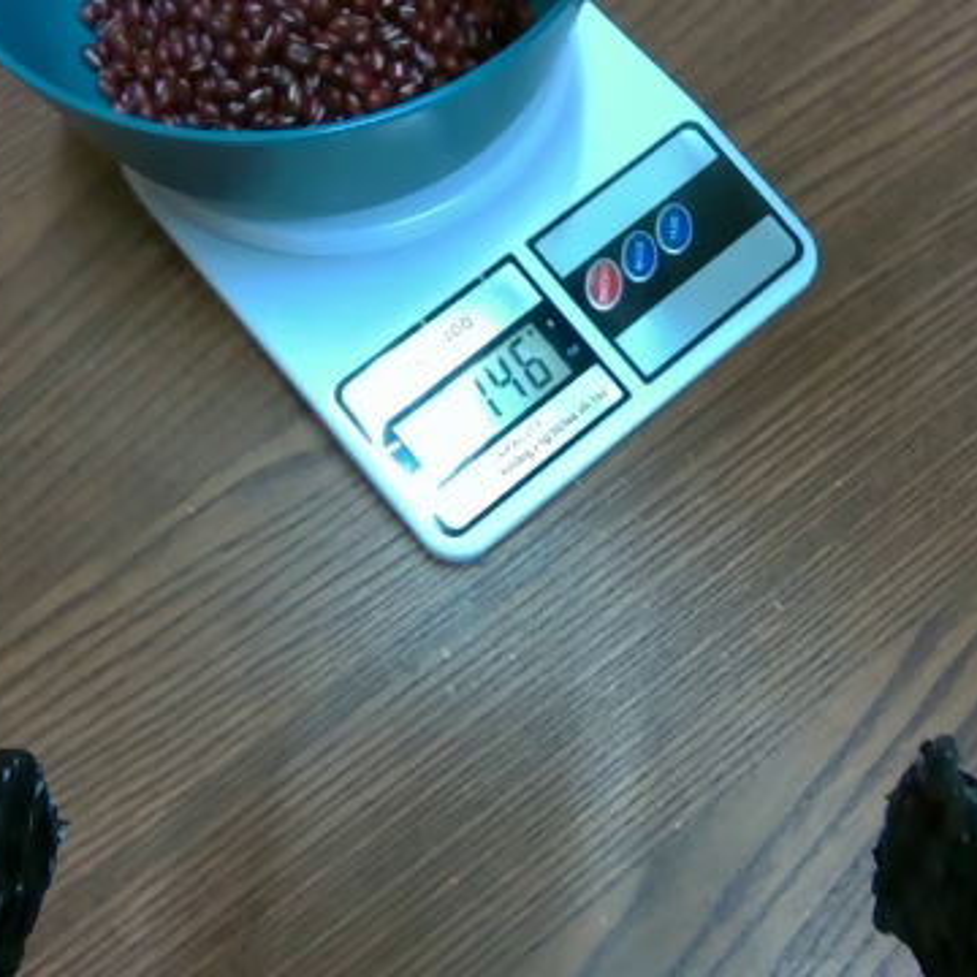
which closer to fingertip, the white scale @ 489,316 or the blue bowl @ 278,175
The blue bowl.

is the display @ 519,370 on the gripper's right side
Yes.

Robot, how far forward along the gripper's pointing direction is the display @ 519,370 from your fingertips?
17.7 cm.

